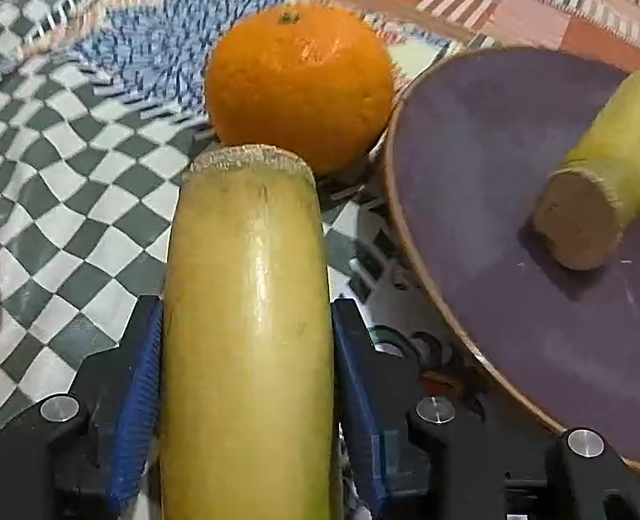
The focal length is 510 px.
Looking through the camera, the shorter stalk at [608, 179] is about 5.4 inches away.
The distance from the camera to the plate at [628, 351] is 5.5 inches.
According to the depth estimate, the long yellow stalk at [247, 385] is 3.7 inches from the camera.
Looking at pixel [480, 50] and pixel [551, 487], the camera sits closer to pixel [551, 487].
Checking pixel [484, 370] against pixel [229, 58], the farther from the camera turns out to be pixel [229, 58].
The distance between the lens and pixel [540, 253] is 6.4 inches.
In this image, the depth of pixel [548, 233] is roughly 6.1 inches.
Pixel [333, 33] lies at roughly 6.0 inches from the camera.
